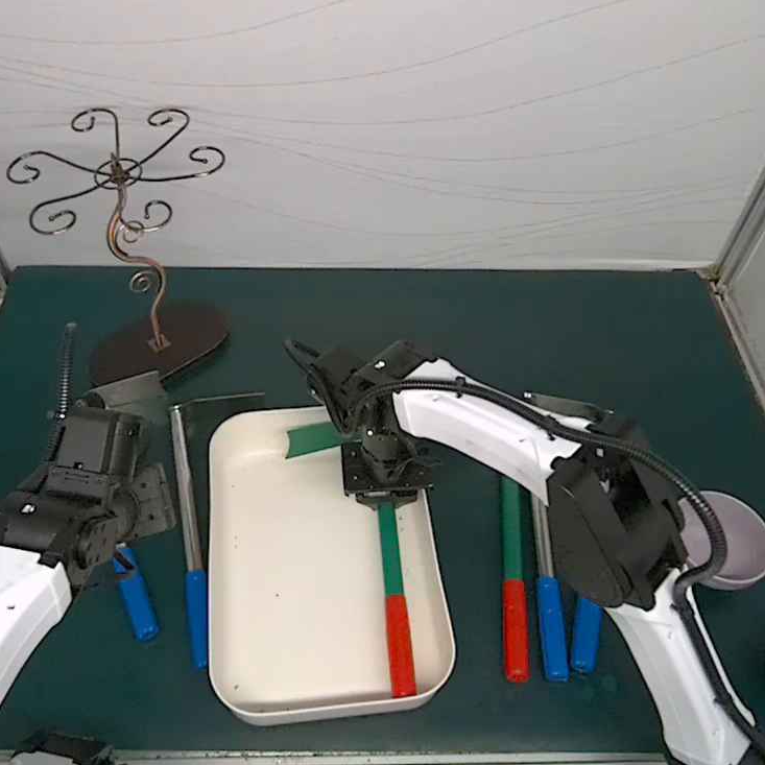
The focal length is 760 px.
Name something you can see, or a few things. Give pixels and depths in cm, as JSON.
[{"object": "brown metal hook stand", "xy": [163, 342], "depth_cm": 112.1}]
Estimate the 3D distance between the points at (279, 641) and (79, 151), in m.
0.623
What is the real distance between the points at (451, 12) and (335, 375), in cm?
47.0
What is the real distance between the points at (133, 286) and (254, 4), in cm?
38.9
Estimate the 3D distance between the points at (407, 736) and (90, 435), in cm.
47.0
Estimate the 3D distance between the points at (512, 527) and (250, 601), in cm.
32.9
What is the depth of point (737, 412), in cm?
108.3
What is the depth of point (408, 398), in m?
0.688
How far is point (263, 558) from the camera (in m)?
0.927
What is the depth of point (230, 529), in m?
0.950
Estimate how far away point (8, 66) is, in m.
0.987
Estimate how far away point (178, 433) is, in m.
1.025
